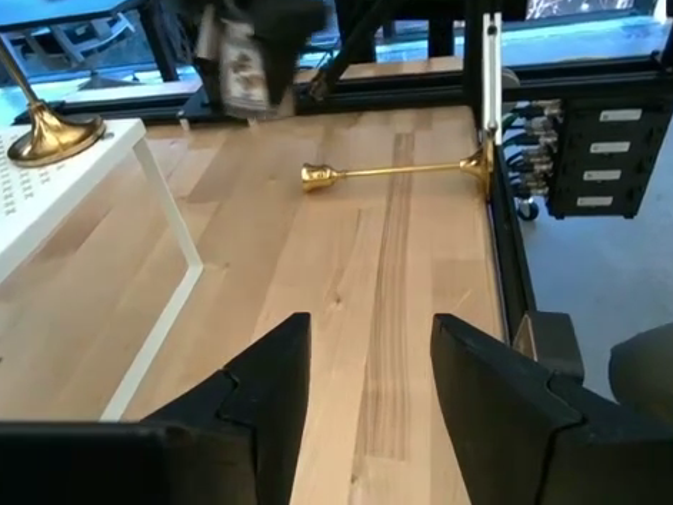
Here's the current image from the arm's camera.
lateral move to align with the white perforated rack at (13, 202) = left 20.1 centimetres
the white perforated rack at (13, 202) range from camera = 27.7 centimetres
